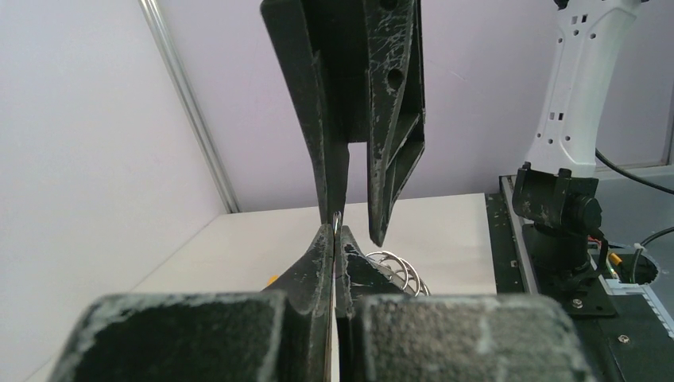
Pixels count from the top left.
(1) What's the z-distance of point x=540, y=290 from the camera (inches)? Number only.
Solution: 17.1
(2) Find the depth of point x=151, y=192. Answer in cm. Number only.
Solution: 77.6
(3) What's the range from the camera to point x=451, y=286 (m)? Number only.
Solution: 0.496
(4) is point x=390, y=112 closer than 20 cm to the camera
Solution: Yes.
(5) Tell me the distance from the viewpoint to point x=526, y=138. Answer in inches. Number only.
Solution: 27.9
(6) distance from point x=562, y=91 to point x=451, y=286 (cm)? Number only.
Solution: 28.8
